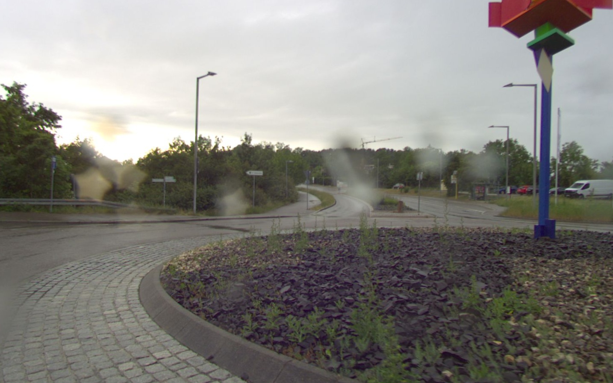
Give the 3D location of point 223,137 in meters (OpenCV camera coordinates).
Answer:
(-7.36, -4.64, 36.95)

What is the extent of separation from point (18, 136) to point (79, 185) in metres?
5.81

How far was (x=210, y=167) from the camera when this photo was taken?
3562cm

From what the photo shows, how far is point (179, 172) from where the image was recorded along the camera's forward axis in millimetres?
36634

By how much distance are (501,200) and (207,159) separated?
34.9 metres

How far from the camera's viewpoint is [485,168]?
76489 millimetres

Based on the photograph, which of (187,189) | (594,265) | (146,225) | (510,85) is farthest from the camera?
(187,189)

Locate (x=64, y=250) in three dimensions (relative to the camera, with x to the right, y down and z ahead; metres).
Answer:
(-6.33, 1.50, 10.73)

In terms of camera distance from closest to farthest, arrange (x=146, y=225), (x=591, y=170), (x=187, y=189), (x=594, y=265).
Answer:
1. (x=594, y=265)
2. (x=146, y=225)
3. (x=187, y=189)
4. (x=591, y=170)

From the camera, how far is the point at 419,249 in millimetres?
8144

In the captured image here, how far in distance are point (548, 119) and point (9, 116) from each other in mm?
27127

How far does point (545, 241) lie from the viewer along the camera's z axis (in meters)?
8.64

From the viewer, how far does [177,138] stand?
38352 millimetres

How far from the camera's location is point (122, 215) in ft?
76.5

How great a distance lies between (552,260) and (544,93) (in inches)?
157

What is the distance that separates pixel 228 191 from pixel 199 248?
22850 mm

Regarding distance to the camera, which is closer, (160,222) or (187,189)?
(160,222)

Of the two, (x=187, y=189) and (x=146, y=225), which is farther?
(x=187, y=189)

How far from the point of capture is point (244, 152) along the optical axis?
5001cm

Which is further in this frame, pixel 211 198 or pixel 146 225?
pixel 211 198

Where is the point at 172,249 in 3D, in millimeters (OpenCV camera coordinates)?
(-3702, 1557, 11557)

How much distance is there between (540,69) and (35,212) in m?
23.3

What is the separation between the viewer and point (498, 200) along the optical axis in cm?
5168
